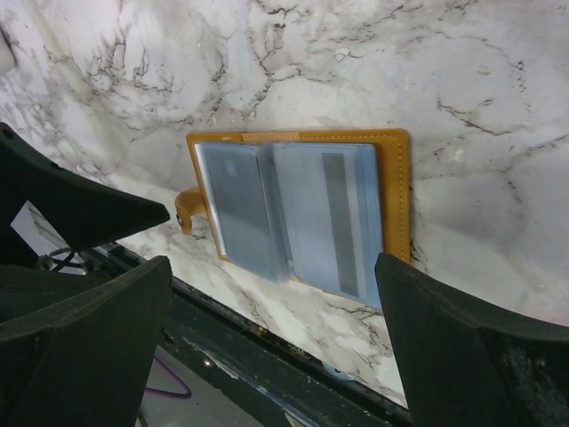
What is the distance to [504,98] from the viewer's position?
0.129 m

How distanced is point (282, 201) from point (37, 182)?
16.3cm

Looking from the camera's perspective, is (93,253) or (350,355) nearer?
(350,355)

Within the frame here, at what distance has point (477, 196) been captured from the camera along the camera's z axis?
149 millimetres

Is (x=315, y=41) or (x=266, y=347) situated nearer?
(x=315, y=41)

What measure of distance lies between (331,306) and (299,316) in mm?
37

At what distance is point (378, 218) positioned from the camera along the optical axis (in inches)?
6.79

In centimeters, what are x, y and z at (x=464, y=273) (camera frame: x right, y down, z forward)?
(8.6, 2.8, 16.7)

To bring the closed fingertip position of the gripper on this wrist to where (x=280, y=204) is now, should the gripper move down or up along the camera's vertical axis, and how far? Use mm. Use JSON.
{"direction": "up", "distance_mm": 27}

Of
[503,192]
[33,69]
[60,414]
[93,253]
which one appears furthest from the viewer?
[93,253]

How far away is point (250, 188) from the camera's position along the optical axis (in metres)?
0.217

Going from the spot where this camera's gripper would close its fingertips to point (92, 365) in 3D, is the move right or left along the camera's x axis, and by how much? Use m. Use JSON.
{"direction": "left", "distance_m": 0.043}

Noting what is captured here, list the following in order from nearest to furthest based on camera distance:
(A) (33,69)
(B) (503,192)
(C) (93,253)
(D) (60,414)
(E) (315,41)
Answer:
(D) (60,414) → (B) (503,192) → (E) (315,41) → (A) (33,69) → (C) (93,253)

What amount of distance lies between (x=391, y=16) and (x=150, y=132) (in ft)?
0.689

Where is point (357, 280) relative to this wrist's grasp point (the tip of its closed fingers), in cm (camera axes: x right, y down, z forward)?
(4.6, 1.7, 4.9)

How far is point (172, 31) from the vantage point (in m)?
0.221

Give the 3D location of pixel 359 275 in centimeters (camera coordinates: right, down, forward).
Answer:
(4.1, 3.3, 19.5)

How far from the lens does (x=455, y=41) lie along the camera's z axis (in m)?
0.131

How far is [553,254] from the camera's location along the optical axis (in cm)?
14.0

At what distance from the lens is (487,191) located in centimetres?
14.6

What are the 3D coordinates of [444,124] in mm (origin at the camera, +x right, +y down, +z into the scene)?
(66, -38, 145)

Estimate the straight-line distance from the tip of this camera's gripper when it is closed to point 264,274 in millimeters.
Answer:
95

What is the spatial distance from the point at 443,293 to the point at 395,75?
9.8cm

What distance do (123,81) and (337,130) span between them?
19.8 centimetres

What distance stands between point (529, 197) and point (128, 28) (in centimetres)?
26.8

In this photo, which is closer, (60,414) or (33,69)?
(60,414)

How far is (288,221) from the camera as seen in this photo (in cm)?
21.5
